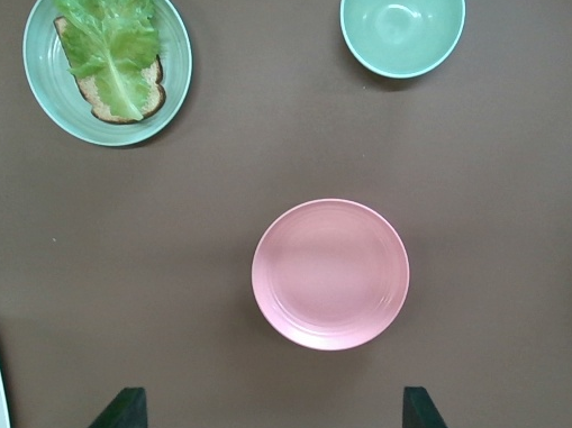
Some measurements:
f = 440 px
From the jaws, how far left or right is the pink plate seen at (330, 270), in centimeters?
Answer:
right by 4.5 cm
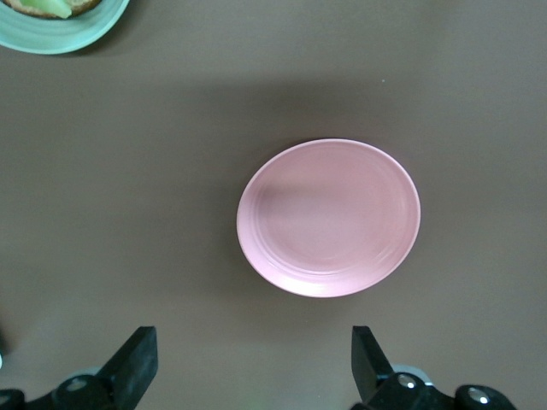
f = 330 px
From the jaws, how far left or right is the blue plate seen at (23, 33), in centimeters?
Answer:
left by 21.2 cm
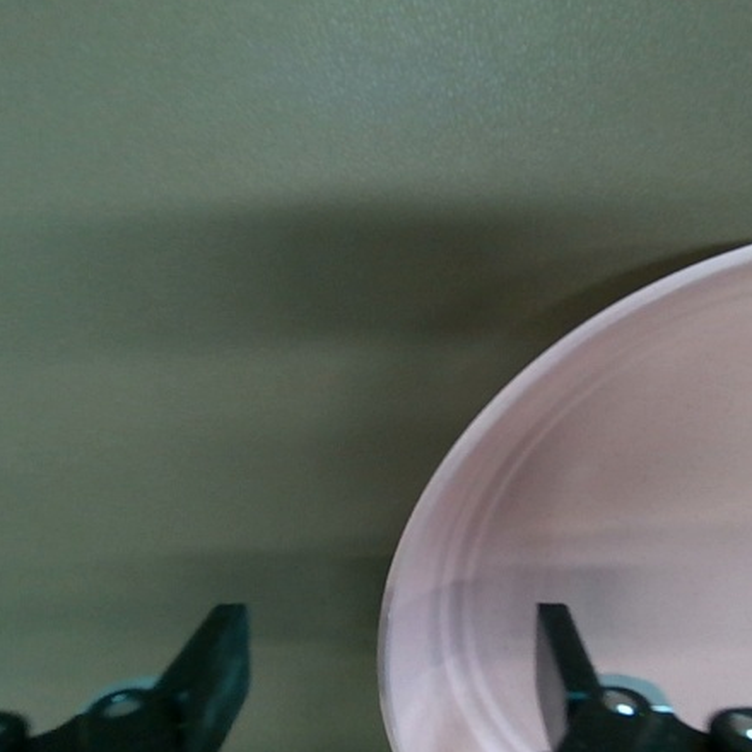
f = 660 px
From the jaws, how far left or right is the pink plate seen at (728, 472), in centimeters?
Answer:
right by 7.9 cm
